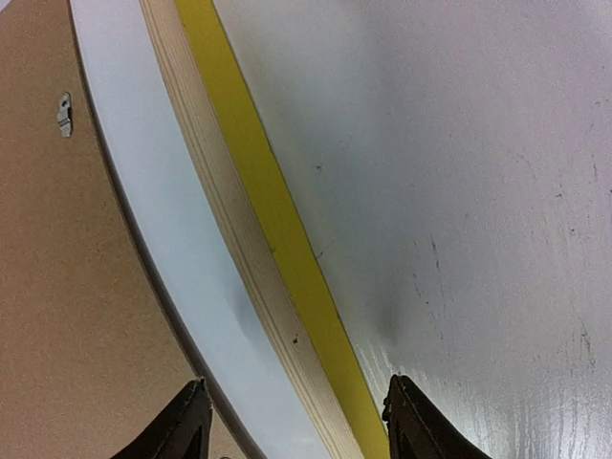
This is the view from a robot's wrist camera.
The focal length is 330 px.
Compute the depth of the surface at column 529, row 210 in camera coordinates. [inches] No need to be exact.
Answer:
Close to 3 in.
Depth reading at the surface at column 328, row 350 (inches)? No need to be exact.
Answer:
Roughly 4 in from the viewpoint.
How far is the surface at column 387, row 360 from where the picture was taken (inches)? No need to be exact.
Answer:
Looks like 4 in.
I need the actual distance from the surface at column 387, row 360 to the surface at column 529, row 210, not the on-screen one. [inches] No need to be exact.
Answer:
Around 3 in, point to point.
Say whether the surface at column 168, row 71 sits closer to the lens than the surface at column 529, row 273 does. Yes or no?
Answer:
no
